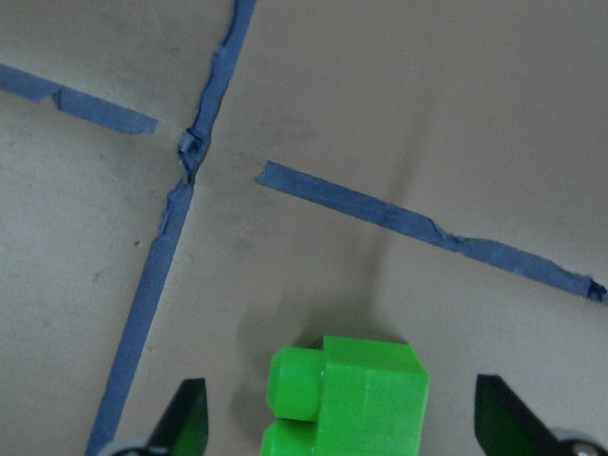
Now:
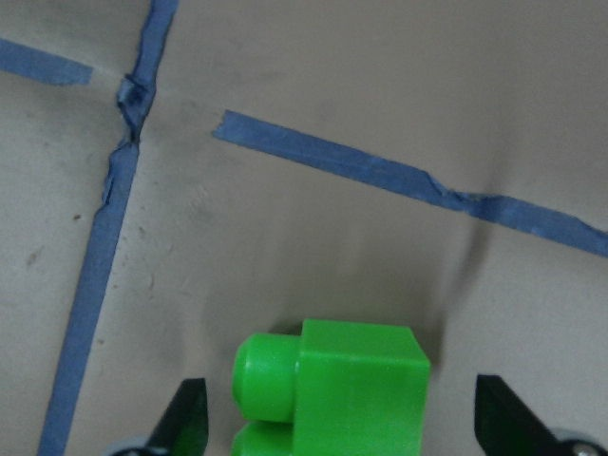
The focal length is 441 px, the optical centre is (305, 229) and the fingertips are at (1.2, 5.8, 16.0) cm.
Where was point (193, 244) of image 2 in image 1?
[234, 270]
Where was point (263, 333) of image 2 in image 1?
[293, 347]
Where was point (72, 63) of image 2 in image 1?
[141, 115]
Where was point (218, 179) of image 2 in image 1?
[259, 217]
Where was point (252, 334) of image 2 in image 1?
[283, 347]
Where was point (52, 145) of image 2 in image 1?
[119, 183]
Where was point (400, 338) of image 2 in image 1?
[406, 355]
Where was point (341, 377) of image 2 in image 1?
[359, 385]
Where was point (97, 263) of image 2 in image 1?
[151, 282]
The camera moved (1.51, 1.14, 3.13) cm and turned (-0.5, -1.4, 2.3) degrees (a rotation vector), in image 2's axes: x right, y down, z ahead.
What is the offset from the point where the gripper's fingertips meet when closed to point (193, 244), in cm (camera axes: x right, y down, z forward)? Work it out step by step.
In image 1: (234, 270)
Lens distortion: small
With the camera's turn undone = (234, 270) rotated by (0.5, 1.4, -2.3) degrees = (247, 269)
Parallax in x = 247 − 193 = 54 px
Pixels from centre = 247 − 305 = -58 px
Depth = (focal length × move right − pixels from centre × move ahead) ÷ parallax = (441 × 1.51 − (-58) × 3.13) ÷ 54 = (665.91 − (-181.54)) ÷ 54 = 847.45 ÷ 54 = 15.7 cm
Right of the camera = (x − centre x) × depth ÷ focal length = (193 − 305) × 15.7 ÷ 441 = -4.0 cm
Down from the camera = (y − centre y) × depth ÷ focal length = (244 − 229) × 15.7 ÷ 441 = 0.5 cm
Offset = (right, down, depth) − fingertips = (-4.0, 0.5, 15.7) − (1.2, 5.8, 16.0) = (-5.2, -5.3, -0.3) cm
Is that point where the fingertips would close? no
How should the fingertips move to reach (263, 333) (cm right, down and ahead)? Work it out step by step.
In image 1: (293, 347)
Lens distortion: small
With the camera's turn undone = (293, 347) rotated by (0.5, 1.4, -2.3) degrees = (308, 343)
Parallax in x = 308 − 263 = 45 px
Pixels from centre = 308 − 305 = 3 px
Depth = (focal length × move right − pixels from centre × move ahead) ÷ parallax = (441 × 1.51 − 3 × 3.13) ÷ 45 = (665.91 − 9.39) ÷ 45 = 656.52 ÷ 45 = 14.6 cm
Right of the camera = (x − centre x) × depth ÷ focal length = (263 − 305) × 14.6 ÷ 441 = -1.4 cm
Down from the camera = (y − centre y) × depth ÷ focal length = (333 − 229) × 14.6 ÷ 441 = 3.4 cm
Offset = (right, down, depth) − fingertips = (-1.4, 3.4, 14.6) − (1.2, 5.8, 16.0) = (-2.6, -2.4, -1.4) cm
Is that point where the fingertips would close? no
